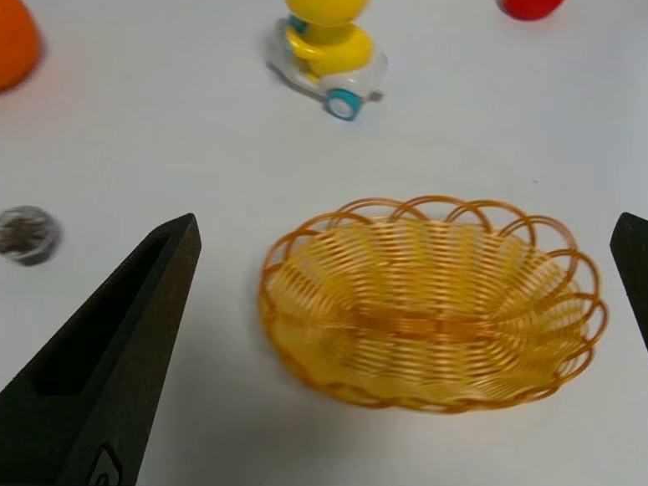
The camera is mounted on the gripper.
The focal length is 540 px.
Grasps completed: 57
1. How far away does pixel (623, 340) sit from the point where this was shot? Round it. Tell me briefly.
Pixel (623, 340) is at a depth of 32 cm.
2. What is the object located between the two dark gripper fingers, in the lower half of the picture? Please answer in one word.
Basket
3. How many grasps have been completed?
A total of 57 grasps have been completed.
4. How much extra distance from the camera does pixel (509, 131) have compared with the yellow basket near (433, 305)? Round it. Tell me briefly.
Taking the yellow basket near (433, 305) as the reference, pixel (509, 131) is farther away by 8 cm.
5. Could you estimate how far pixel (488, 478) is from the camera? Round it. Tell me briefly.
Relative to the camera, pixel (488, 478) sits at a depth of 29 cm.
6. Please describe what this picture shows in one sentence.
The picture shows a yellow woven basket on a white surface between two dark gripper fingers, with a yellow and white wheeled toy, a small round grey object, and partly visible orange and red objects around it.
